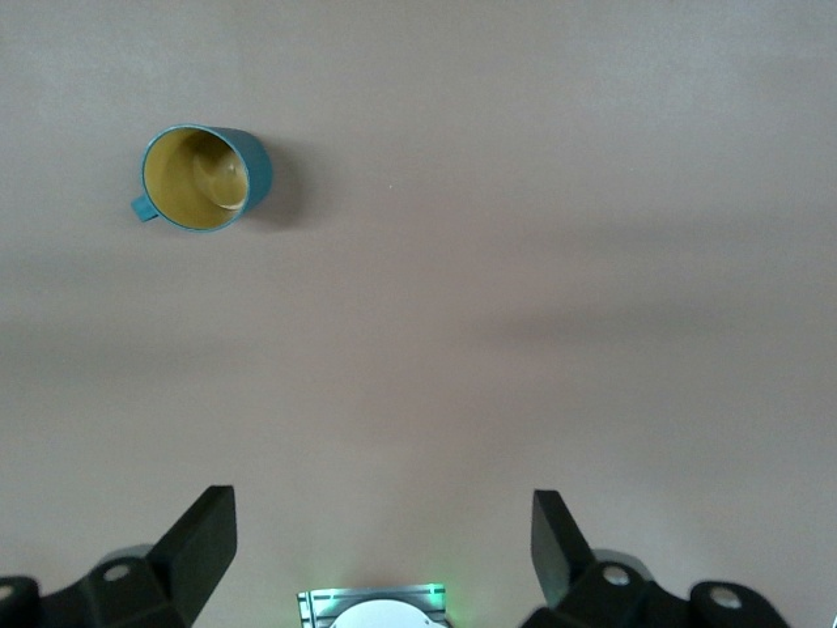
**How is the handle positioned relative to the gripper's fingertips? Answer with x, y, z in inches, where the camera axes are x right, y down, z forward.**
[-8.4, -5.8, 9.6]

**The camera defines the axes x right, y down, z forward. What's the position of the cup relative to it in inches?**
[-8.1, -5.2, 18.8]

